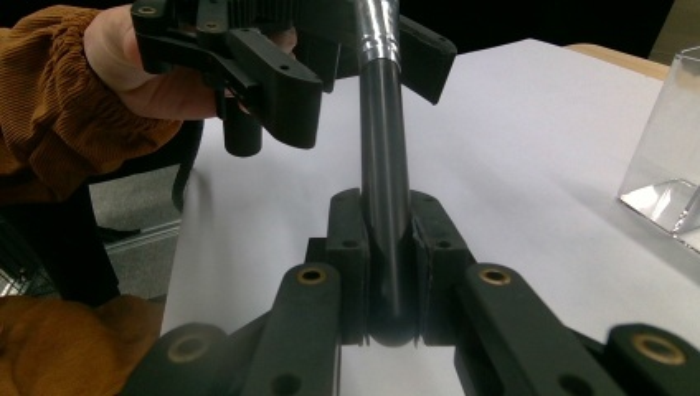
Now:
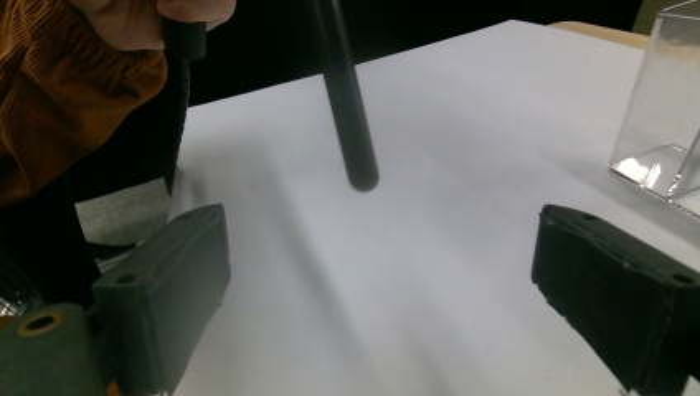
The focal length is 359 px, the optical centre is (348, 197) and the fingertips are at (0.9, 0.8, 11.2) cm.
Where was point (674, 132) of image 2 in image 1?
[685, 168]
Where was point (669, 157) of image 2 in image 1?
[677, 192]
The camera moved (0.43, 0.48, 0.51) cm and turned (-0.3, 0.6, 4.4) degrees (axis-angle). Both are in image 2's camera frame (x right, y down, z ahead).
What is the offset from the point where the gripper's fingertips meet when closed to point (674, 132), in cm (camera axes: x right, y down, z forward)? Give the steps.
Same point in image 1: (685, 168)
Lens distortion: small
Without the rotation = (685, 168) rotated by (0.3, -0.6, -4.4) degrees = (675, 141)
Parallax in y = 141 - 132 = 9 px, too small to triangulate
Depth by eye ≈ 19.5 cm
Right of the camera ≈ 17.9 cm
Down from the camera ≈ -3.6 cm
Offset = (right, down, depth) - fingertips = (17.9, -3.6, 19.5) - (0.9, 0.8, 11.2) = (17.0, -4.4, 8.3) cm
Would closing now pinch that exact spot? no
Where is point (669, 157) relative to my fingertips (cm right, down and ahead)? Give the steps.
Same point in image 1: (677, 192)
Lens distortion: small
Without the rotation = (677, 192) rotated by (0.3, -0.6, -4.4) degrees = (669, 165)
Parallax in y = 165 - 157 = 8 px, too small to triangulate
Depth by eye ≈ 20.1 cm
Right of the camera ≈ 18.2 cm
Down from the camera ≈ -2.3 cm
Offset = (right, down, depth) - fingertips = (18.2, -2.3, 20.1) - (0.9, 0.8, 11.2) = (17.3, -3.1, 8.9) cm
Would closing now pinch that exact spot? no
